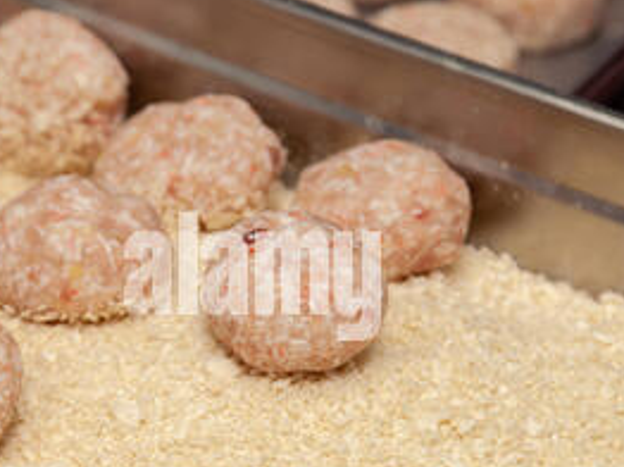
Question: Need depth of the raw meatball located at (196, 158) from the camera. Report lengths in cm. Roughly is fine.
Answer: It's roughly 57 cm from the lens.

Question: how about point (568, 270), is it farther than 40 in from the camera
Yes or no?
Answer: no

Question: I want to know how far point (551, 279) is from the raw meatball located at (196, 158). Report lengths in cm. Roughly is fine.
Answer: Straight line: 11 cm.

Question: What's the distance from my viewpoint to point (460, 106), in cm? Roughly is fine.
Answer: I'd say 56 cm.

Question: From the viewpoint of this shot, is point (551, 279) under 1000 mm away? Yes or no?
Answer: yes

